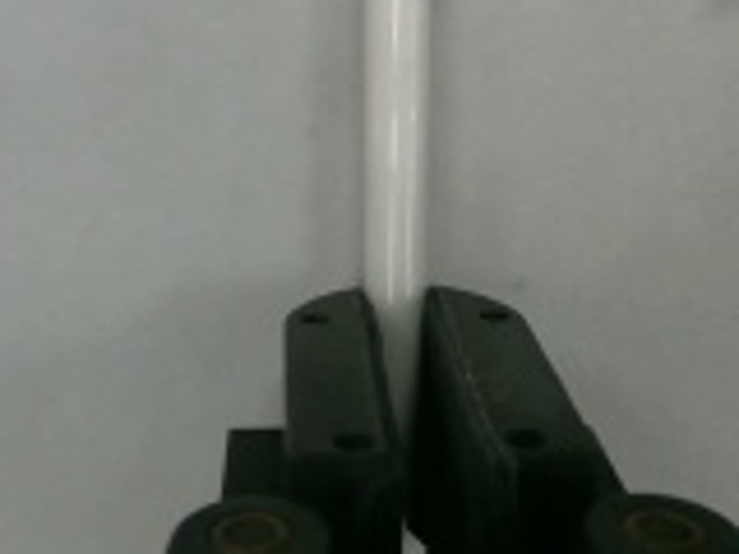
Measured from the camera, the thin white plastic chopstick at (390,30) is 108 mm away.
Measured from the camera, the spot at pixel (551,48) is 112 mm away.
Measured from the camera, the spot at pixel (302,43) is 109 mm away.
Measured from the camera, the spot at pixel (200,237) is 110 mm away.
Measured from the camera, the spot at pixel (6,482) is 110 mm away.
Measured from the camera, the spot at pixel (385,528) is 71 mm away.
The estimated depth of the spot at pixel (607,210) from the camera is 114 mm.
